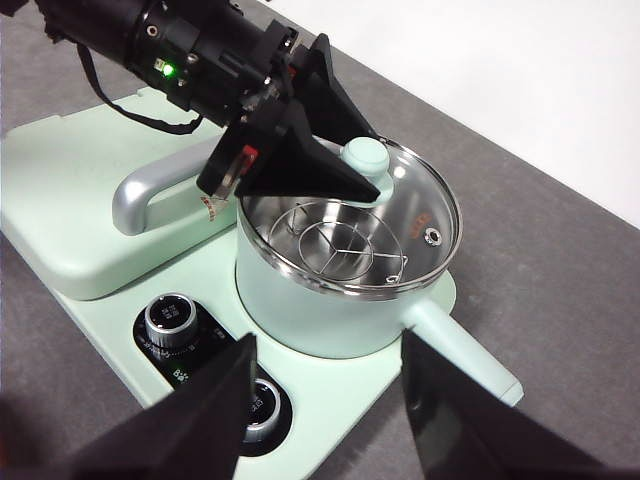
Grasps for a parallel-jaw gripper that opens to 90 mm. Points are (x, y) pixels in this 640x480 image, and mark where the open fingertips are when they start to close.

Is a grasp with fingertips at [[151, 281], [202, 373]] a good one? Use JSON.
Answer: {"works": true}

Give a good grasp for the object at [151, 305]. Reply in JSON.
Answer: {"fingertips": [[166, 289], [179, 364]]}

